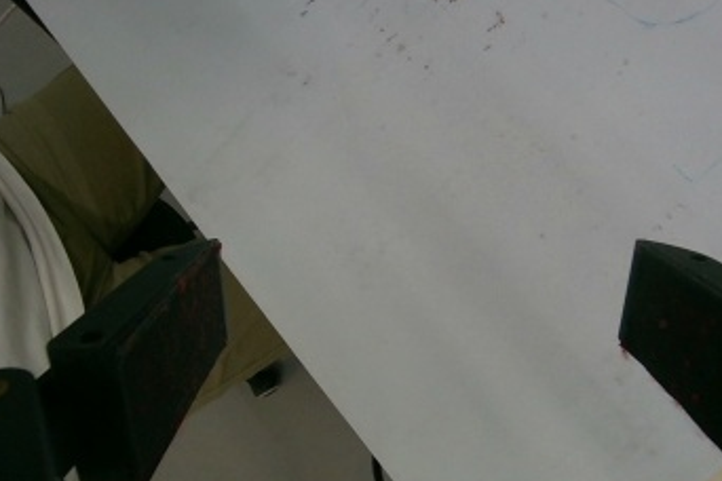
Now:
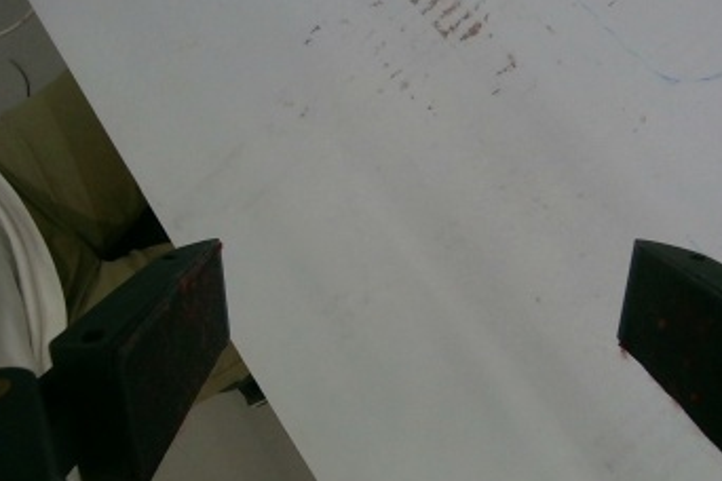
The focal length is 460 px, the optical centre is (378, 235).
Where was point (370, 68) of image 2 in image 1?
[366, 34]
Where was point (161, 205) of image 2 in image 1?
[175, 181]
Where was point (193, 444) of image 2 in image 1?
[205, 438]
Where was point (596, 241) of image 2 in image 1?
[591, 177]
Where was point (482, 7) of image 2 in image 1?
out of view
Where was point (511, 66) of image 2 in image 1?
[500, 22]
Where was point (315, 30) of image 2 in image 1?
[310, 2]
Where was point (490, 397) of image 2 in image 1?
[506, 329]
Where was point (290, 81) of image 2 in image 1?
[290, 52]
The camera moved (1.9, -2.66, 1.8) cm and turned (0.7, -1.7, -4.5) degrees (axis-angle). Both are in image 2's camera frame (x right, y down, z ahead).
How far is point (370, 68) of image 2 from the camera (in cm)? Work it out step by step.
Same point in image 1: (366, 34)
Lens distortion: small
With the camera's turn undone = (366, 34) rotated by (-0.7, 1.7, 4.5) degrees = (395, 41)
Shift in y = 41 - 68 = -27 px
Pixels from centre = 41 - 235 = -194 px
Depth = (focal length × move down - pixels from centre × move ahead) / shift = (460 × (-2.66) - (-194) × 1.8) / (-27) = (-1223.6 - (-349.2)) / (-27) = -874.4 / (-27) = 32.4 cm
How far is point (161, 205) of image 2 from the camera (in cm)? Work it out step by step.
Same point in image 1: (175, 181)
Lens distortion: small
With the camera's turn undone = (175, 181) rotated by (-0.7, 1.7, 4.5) degrees = (196, 172)
Shift in x = 196 - 161 = 35 px
Pixels from centre = 196 - 378 = -182 px
Depth = (focal length × move right - pixels from centre × move ahead) / shift = (460 × 1.9 - (-182) × 1.8) / 35 = (874 - (-327.6)) / 35 = 1201.6 / 35 = 34.3 cm
